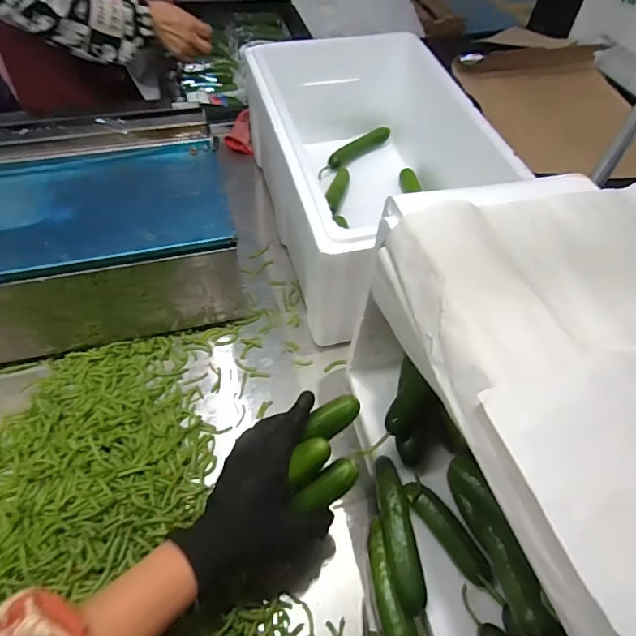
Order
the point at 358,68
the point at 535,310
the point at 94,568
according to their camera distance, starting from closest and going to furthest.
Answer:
the point at 535,310 < the point at 94,568 < the point at 358,68

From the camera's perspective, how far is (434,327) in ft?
1.012

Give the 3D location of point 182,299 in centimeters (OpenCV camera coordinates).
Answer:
(-19.5, -2.6, 64.7)

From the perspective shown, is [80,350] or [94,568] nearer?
[94,568]

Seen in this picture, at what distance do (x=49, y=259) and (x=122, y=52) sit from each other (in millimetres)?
558

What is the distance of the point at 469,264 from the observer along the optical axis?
0.321 m

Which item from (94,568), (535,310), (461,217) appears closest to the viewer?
(535,310)

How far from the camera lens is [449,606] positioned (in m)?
0.421

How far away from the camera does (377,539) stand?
46.6 centimetres

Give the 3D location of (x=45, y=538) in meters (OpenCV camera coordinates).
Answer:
(-0.270, 0.218, 0.447)

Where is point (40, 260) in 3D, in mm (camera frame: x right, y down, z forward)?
(-293, -60, 477)

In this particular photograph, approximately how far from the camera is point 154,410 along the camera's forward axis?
55.5 centimetres

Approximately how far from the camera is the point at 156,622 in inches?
12.65

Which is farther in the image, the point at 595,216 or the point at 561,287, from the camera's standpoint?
the point at 595,216

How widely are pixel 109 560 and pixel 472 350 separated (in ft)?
1.264

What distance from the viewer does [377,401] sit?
55.1cm

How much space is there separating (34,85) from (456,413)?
1.076 m

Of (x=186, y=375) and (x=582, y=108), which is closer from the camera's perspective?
(x=186, y=375)

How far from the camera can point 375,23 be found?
1.258m

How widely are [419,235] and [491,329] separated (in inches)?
3.68

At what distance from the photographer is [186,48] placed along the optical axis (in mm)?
865

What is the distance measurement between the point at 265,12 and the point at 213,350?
1.037 meters

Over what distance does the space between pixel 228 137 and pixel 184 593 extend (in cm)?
77.4
